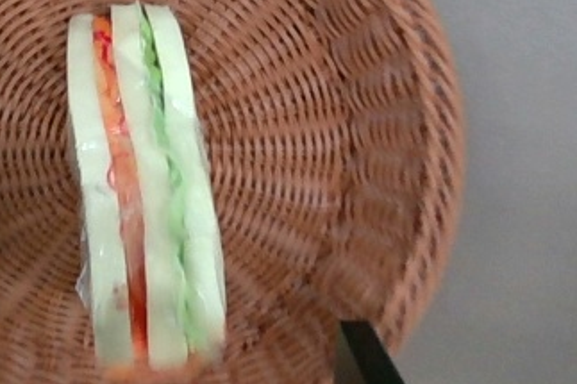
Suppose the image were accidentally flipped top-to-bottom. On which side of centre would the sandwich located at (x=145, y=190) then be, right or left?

left

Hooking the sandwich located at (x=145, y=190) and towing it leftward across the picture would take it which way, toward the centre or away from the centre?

away from the centre

